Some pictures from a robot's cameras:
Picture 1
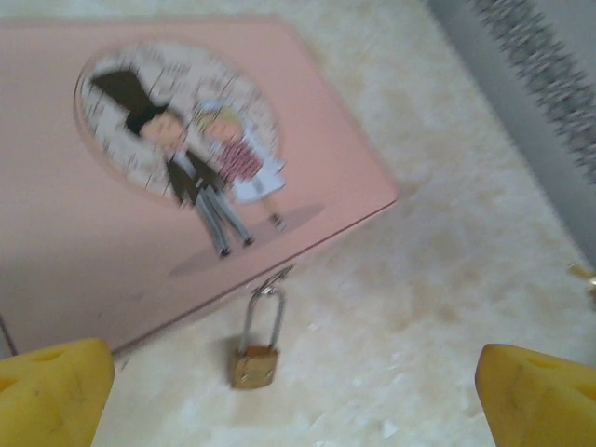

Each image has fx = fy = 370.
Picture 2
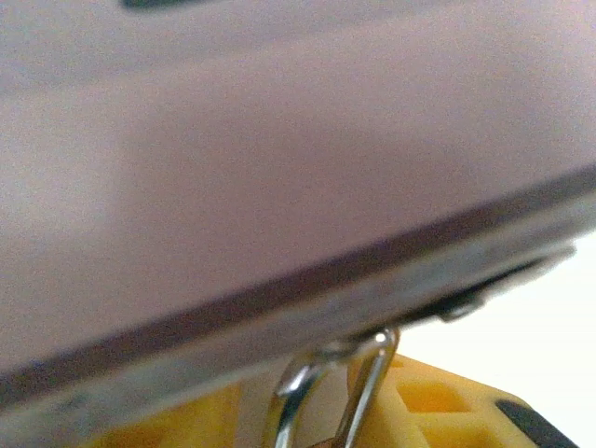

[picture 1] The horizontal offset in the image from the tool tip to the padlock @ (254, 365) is 2.5 cm to the left.
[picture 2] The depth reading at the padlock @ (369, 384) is 7.0 cm.
